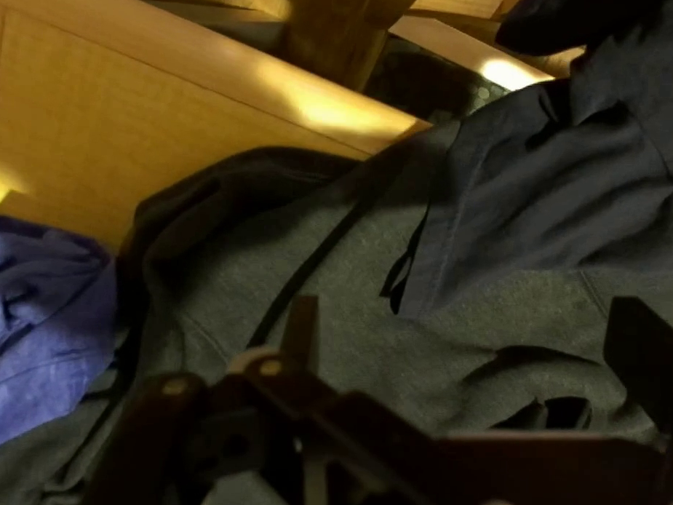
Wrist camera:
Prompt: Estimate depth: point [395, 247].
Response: Approximately 300 mm.

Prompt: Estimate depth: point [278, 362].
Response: Approximately 117 mm.

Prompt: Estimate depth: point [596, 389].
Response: Approximately 333 mm.

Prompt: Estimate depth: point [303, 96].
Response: Approximately 290 mm.

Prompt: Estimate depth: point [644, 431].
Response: Approximately 346 mm.

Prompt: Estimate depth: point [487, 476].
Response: Approximately 77 mm.

